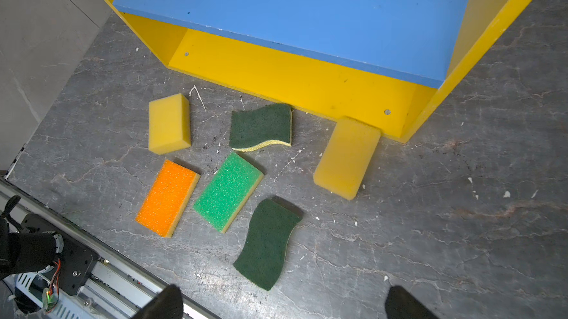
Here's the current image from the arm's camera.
Operator: Suppose the yellow sponge at pixel (342, 166) slid a tiny bit left within the picture. Would its on-screen distance from the bright green sponge at pixel (237, 178) grow?
Robot: no
Operator: If the robot was trying to centre the orange sponge at pixel (173, 188), did its aim overshoot to the left?
Robot: no
Operator: If a robot wrongly reported which side of the bright green sponge at pixel (237, 178) the yellow sponge at pixel (342, 166) is on, what did it report, right or left?
Robot: left
Operator: If the gripper must move away from the orange sponge at pixel (173, 188), should it shift right or left in this view?
Robot: right
